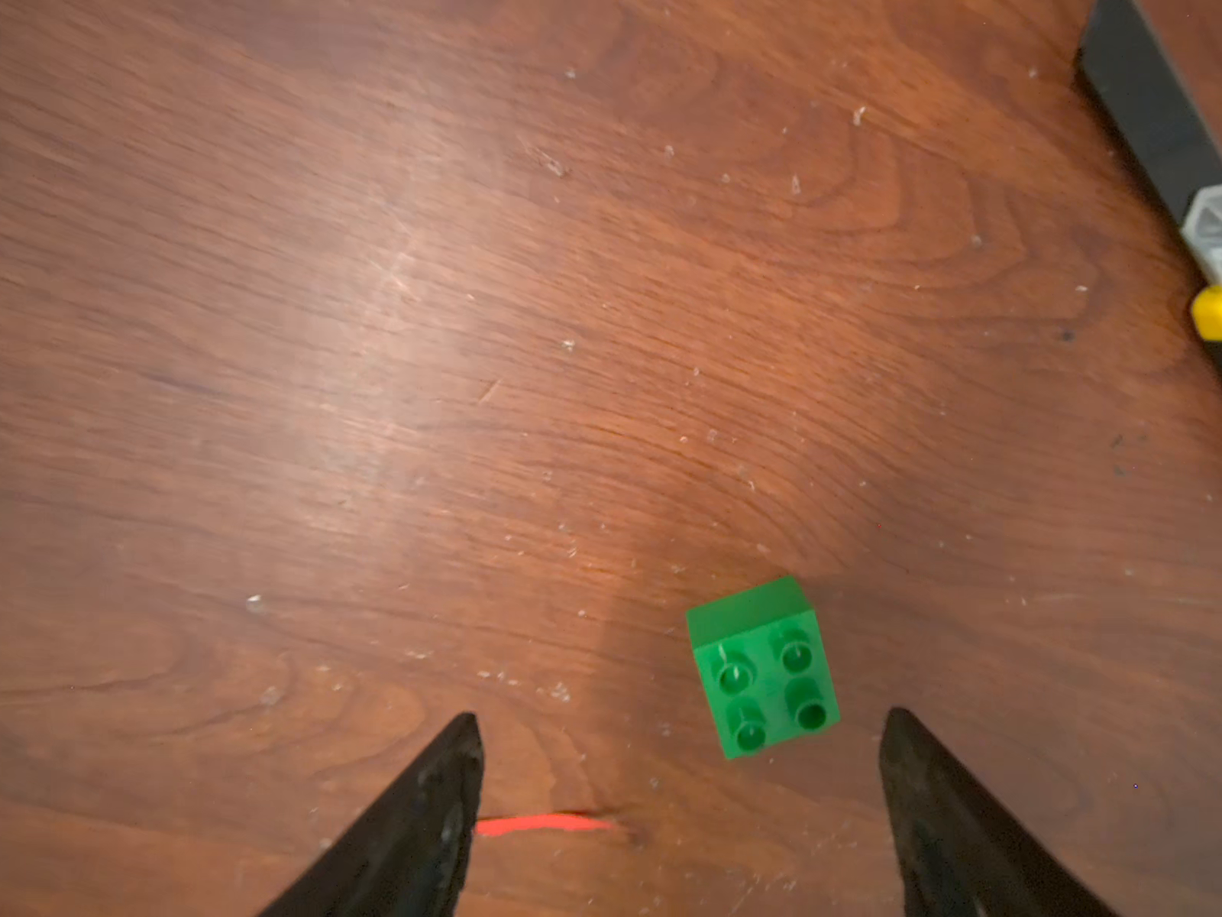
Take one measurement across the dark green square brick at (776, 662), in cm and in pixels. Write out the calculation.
Real span ≈ 3.0 cm
Edges: (703, 685), (823, 648)
Span in the image = √((823 - 703)² + (685 - 648)²) = 126 px
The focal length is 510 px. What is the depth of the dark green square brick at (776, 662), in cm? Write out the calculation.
Distance from the camera = focal length × real span / span in the image = 510 × 3.0 / 126 = 12.1 cm
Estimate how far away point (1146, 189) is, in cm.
12.6
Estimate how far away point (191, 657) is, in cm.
13.6
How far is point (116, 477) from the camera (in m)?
0.12
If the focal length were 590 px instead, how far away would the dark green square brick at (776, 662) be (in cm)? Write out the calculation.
Distance from the camera = focal length × real span / span in the image = 590 × 3.0 / 126 = 14.0 cm
